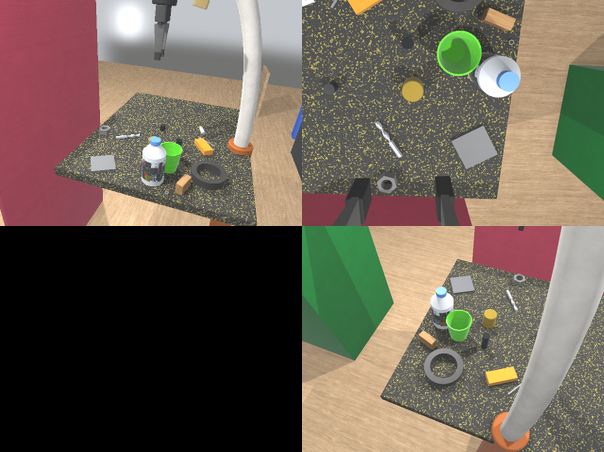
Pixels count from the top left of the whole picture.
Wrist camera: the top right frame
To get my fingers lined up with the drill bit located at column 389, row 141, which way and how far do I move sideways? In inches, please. 2.1 inches to the left.
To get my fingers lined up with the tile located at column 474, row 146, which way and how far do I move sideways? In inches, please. 4.9 inches to the right.
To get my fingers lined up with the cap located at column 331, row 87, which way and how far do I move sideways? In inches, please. 6.3 inches to the left.
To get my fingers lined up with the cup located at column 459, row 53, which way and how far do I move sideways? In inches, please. 3.4 inches to the right.
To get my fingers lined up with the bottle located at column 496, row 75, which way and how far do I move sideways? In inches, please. 4.9 inches to the right.
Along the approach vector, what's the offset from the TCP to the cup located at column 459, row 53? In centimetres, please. Looks like 32.6 centimetres.
